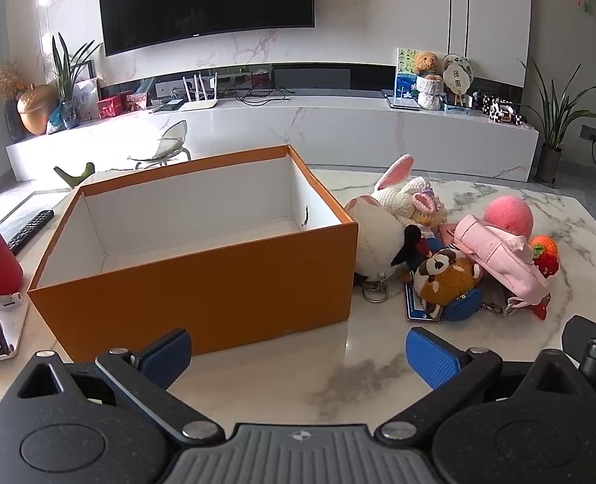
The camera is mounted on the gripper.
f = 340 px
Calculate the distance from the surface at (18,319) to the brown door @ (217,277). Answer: brown door not found
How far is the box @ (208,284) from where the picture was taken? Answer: 26.6 centimeters
